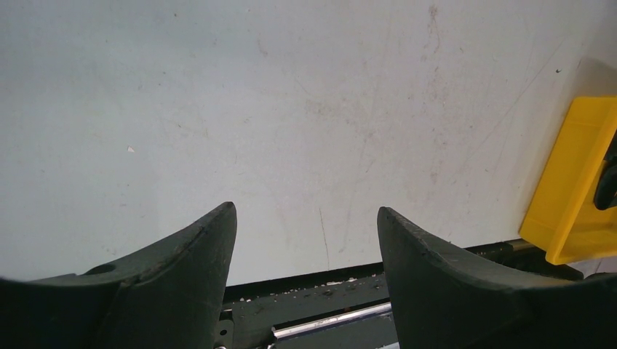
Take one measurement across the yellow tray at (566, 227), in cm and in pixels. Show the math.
Real size ≈ 21.8 cm
Edges: (568, 113), (568, 262)
Apparent size = 262 - 113 = 149 px
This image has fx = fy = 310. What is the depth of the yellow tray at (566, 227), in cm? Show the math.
Depth = focal length * real size / apparent size = 310 * 21.8 / 149 = 45.4 cm
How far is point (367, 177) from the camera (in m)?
0.316
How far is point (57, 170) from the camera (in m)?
0.198
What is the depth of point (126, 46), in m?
0.194
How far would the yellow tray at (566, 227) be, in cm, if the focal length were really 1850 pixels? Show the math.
Depth = focal length * real size / apparent size = 1850 * 21.8 / 149 = 270.7 cm
